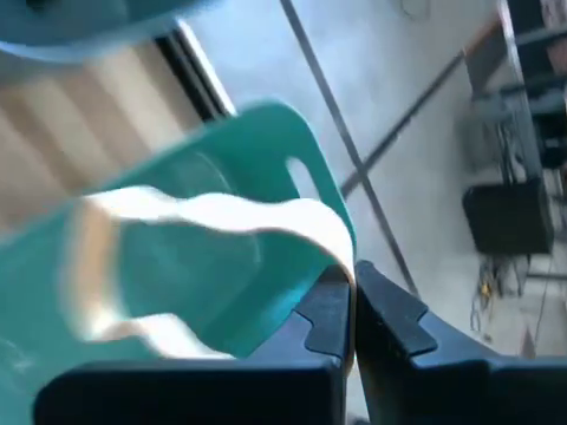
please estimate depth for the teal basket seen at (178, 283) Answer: 354 millimetres.
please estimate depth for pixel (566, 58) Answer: 4139 millimetres.
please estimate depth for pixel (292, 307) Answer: 359 millimetres.
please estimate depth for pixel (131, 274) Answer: 326 millimetres.
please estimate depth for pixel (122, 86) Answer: 335 millimetres.
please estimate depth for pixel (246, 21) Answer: 1596 millimetres.
